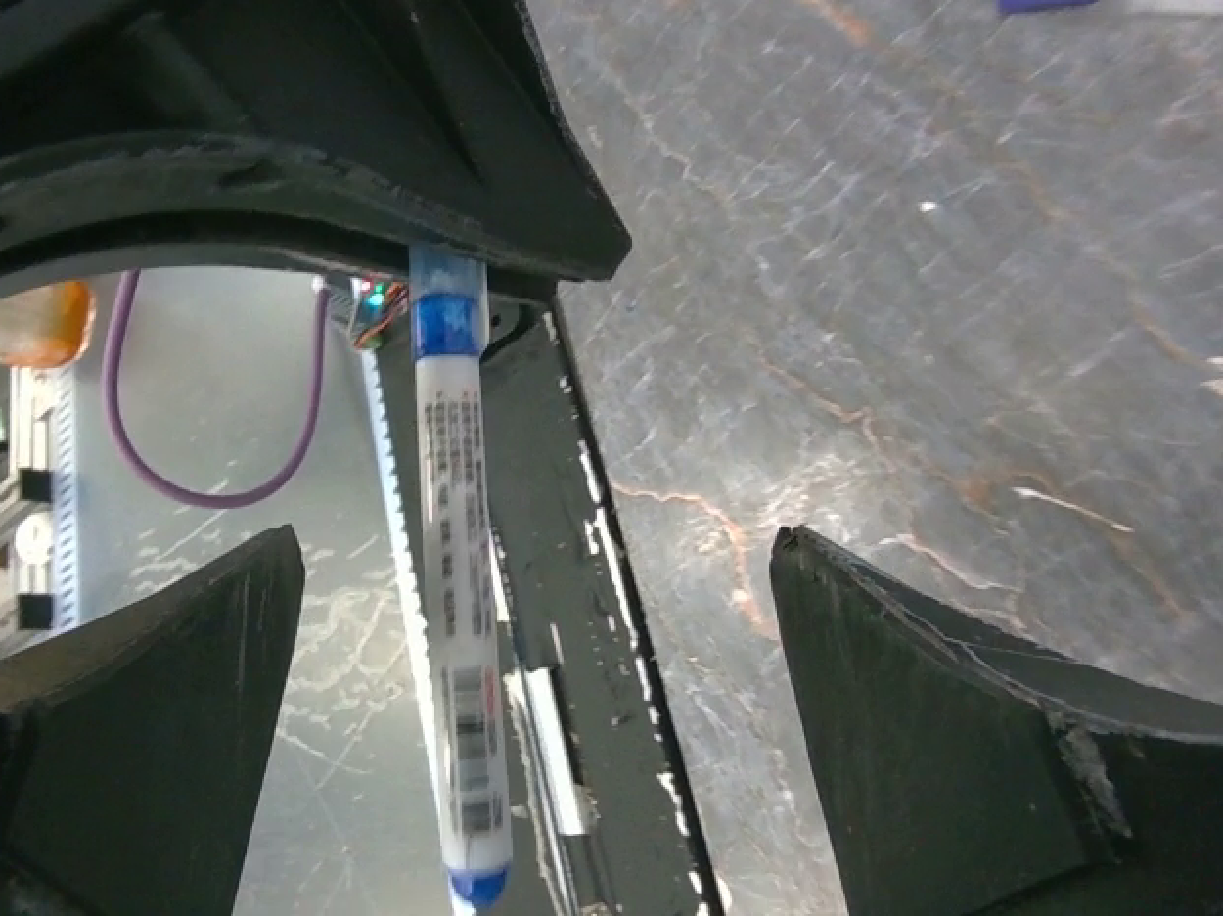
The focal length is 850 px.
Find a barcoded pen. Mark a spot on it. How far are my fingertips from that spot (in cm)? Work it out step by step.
Where the fingertips would meet: pixel (536, 544), depth ≈ 15.0 cm
Barcoded pen: pixel (449, 278), depth ≈ 14.6 cm
Forward = object depth - fingertip depth = 14.6 - 15.0 = -0.4 cm
Right of the fingertips ≈ -1.5 cm
Down from the fingertips ≈ -4.6 cm
Distance = √(forward² + right² + down²) = √((-0.4)² + (-1.5)² + (-4.6)²) = 4.9 cm
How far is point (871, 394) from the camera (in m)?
0.31
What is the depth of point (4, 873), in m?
0.07
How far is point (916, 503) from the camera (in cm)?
29.5
